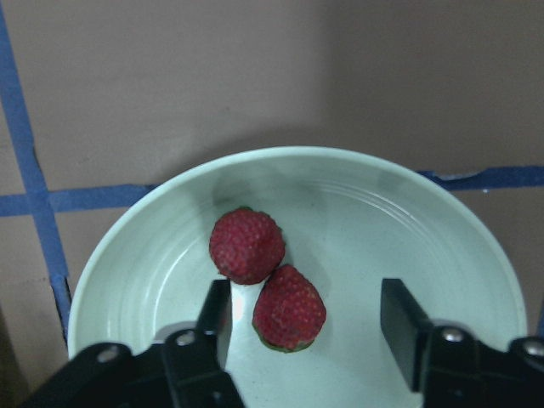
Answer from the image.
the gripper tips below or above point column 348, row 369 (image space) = Above.
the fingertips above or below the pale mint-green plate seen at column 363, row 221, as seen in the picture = Below.
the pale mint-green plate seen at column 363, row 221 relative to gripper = Right 2.7 cm, up 2.3 cm, forward 3.4 cm.
